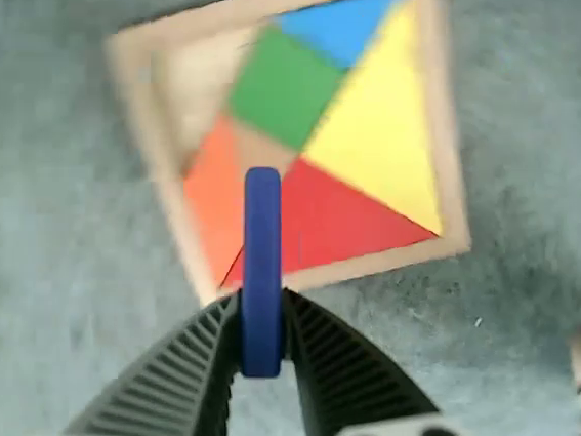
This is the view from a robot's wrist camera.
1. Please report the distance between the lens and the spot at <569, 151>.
Approximately 19.3 centimetres.
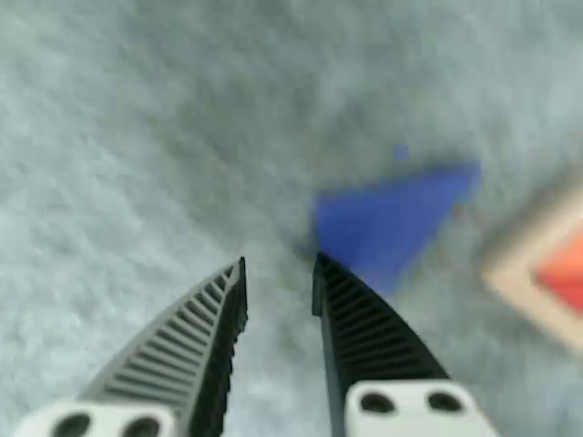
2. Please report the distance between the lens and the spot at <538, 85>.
Approximately 10.6 centimetres.
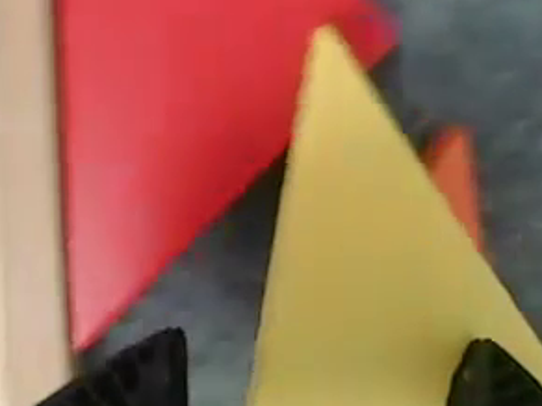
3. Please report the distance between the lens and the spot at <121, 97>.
Approximately 13.3 centimetres.
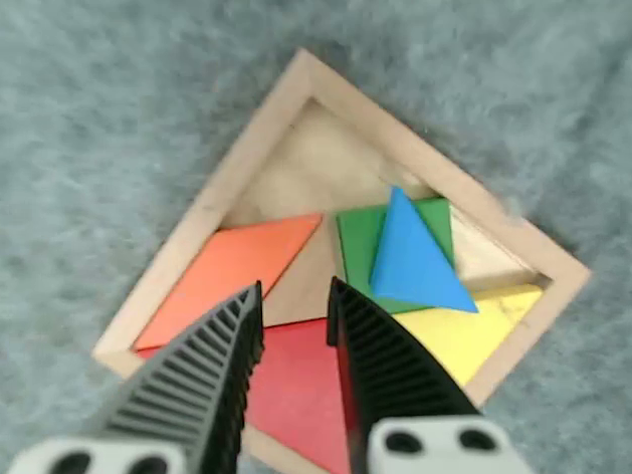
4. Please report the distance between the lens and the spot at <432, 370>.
Approximately 9.3 centimetres.
